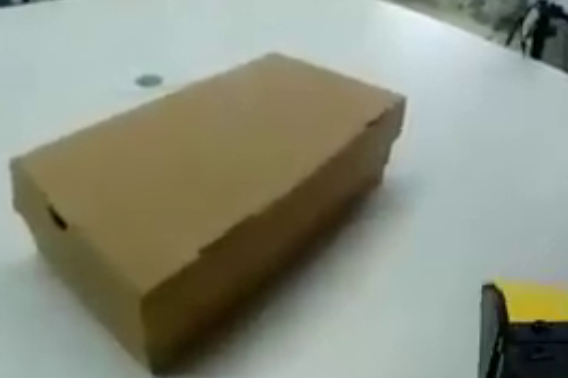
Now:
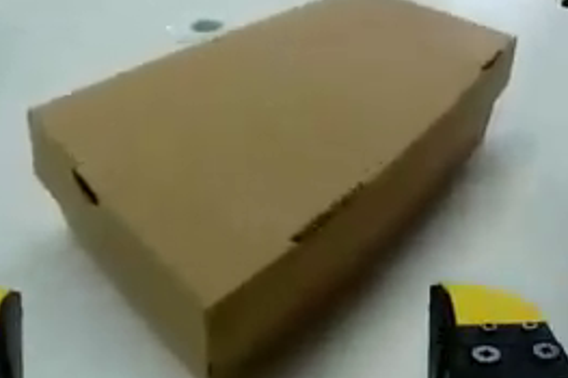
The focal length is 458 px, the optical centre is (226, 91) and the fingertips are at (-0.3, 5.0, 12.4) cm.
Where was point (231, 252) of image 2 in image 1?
[160, 260]
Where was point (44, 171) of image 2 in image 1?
[22, 207]
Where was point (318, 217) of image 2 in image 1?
[218, 238]
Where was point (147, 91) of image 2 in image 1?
[102, 147]
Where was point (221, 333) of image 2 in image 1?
[155, 319]
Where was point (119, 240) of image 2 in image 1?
[83, 255]
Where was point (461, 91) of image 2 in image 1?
[343, 145]
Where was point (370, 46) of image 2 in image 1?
[276, 109]
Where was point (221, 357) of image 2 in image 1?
[157, 340]
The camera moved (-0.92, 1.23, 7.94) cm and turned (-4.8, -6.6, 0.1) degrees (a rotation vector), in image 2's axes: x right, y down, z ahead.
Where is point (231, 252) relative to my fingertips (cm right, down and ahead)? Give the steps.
Match in image 1: (160, 260)
Lens distortion: too large to triangulate
Depth ~ 14.7 cm
Right of the camera ~ 0.2 cm
Down from the camera ~ 5.4 cm
From the fingertips = (right, down, depth) - fingertips = (0.2, 5.4, 14.7) - (-0.3, 5.0, 12.4) = (0.5, 0.4, 2.3) cm
Between the fingers? no
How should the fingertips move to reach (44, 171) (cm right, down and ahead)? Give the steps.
Match in image 1: (22, 207)
Lens distortion: too large to triangulate
Depth ~ 23.1 cm
Right of the camera ~ -9.9 cm
Down from the camera ~ 4.4 cm
From the fingertips = (right, down, depth) - fingertips = (-9.9, 4.4, 23.1) - (-0.3, 5.0, 12.4) = (-9.6, -0.6, 10.7) cm
Between the fingers? no
